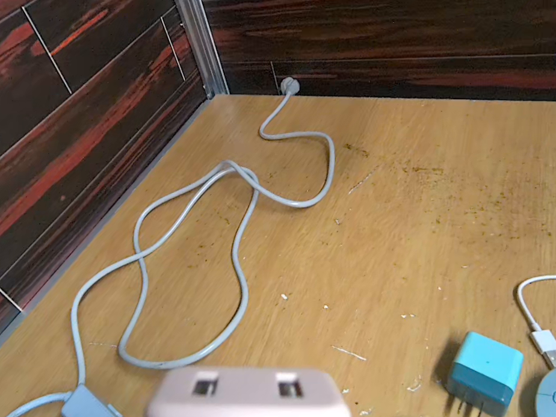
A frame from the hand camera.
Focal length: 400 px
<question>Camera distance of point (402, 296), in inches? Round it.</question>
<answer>In this image, the depth of point (402, 296) is roughly 16 inches.</answer>
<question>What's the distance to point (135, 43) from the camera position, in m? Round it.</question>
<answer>Point (135, 43) has a depth from the camera of 0.61 meters.</answer>
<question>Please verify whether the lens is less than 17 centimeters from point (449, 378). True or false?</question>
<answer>False</answer>
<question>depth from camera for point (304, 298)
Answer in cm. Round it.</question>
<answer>The camera sees point (304, 298) at a depth of 41 centimeters.</answer>
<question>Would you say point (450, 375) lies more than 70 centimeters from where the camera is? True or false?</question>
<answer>False</answer>
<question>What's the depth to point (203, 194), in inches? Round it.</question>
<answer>Point (203, 194) sits 22 inches from the camera.</answer>
